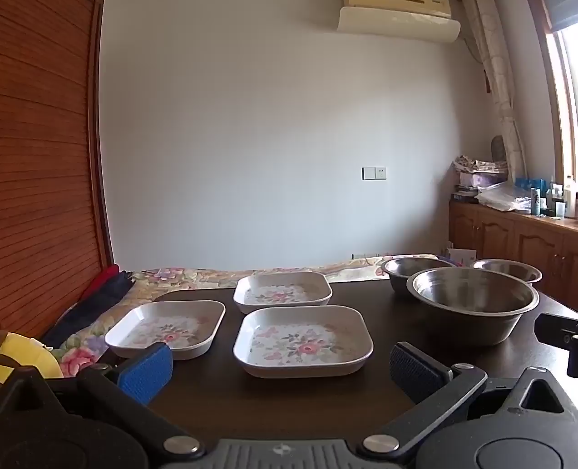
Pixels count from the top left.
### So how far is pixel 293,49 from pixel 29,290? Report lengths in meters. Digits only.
2.14

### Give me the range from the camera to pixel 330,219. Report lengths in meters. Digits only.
2.34

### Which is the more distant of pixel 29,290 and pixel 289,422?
pixel 29,290

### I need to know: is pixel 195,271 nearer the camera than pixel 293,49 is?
yes

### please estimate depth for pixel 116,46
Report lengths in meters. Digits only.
2.03

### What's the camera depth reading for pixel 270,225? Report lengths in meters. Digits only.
2.33

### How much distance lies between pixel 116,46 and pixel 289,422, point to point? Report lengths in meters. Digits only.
2.74

